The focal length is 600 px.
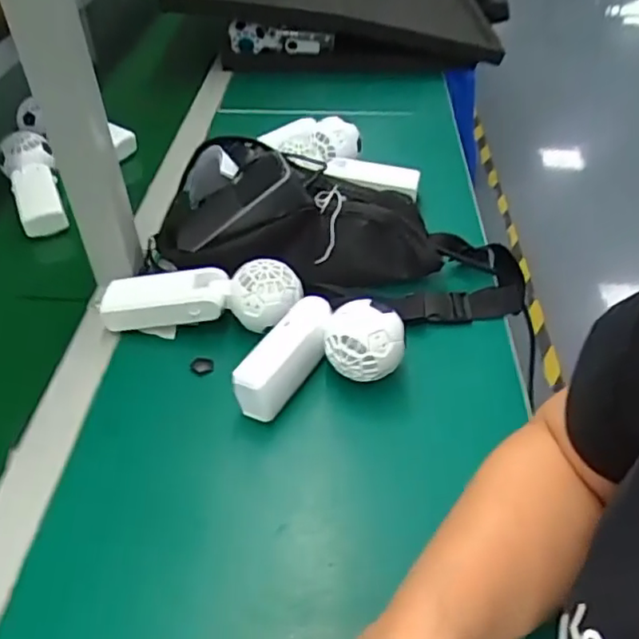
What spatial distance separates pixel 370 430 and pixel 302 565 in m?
0.127

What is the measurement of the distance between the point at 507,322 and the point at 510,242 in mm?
1461

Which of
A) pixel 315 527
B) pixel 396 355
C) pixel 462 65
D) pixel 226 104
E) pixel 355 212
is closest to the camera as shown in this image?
pixel 315 527

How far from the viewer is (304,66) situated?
1121 millimetres

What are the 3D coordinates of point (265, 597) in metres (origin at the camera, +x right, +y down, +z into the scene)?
(-0.033, 0.168, 0.363)

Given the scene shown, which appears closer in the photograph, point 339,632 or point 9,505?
point 339,632

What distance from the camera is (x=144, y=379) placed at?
49.7 centimetres

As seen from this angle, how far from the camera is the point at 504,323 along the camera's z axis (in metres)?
0.546

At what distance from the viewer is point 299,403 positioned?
47.5cm

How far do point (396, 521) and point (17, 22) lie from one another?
434mm

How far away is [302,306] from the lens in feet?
1.623

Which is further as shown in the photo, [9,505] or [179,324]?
[179,324]

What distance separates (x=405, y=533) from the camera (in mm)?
407

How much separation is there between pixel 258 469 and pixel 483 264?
1.001 ft

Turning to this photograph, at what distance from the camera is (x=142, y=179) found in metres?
0.850

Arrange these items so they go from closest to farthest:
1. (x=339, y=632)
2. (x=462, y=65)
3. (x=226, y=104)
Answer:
(x=339, y=632), (x=226, y=104), (x=462, y=65)

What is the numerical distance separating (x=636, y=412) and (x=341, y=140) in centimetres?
52.9

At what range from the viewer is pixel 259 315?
50.8cm

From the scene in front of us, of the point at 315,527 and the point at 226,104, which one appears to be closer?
the point at 315,527

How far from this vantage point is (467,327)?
541 millimetres

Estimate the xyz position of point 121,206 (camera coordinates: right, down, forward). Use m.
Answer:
(-0.182, -0.104, 0.554)

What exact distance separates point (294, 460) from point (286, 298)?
5.42 inches

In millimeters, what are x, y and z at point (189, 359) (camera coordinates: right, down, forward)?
(-111, 34, 512)
